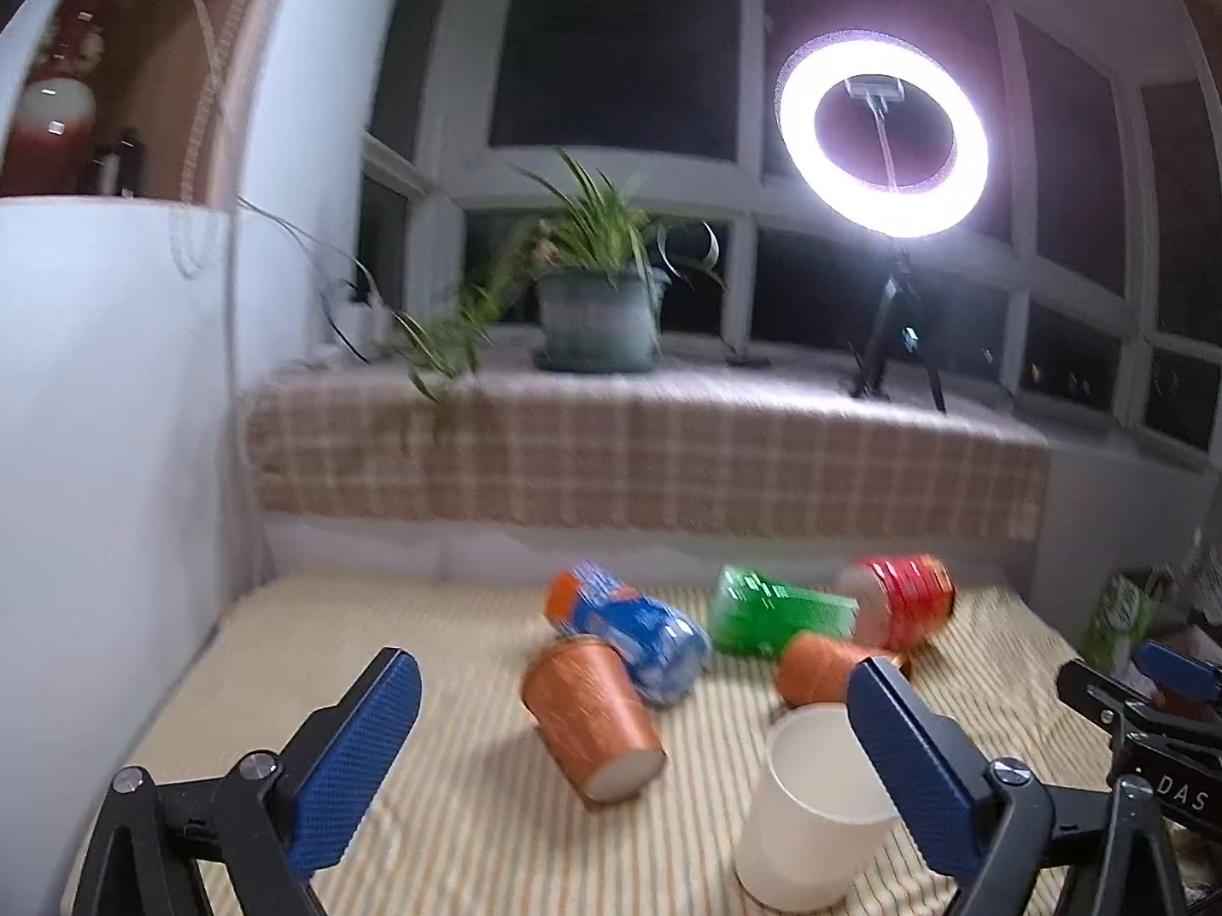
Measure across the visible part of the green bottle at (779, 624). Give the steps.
Physical size ≈ 6.2 cm
Edges: (771, 658), (790, 585)
Size in the image = √((790 − 771)² + (658 − 585)²) = 75 px
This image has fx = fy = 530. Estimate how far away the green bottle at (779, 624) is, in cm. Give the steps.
Distance from the camera = focal length × physical size / size in the image = 530 × 6.2 / 75 = 43.8 cm
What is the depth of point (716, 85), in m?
0.954
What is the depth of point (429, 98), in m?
0.871
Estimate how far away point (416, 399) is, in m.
0.451
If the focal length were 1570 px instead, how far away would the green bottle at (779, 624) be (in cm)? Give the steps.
Distance from the camera = focal length × physical size / size in the image = 1570 × 6.2 / 75 = 129.8 cm
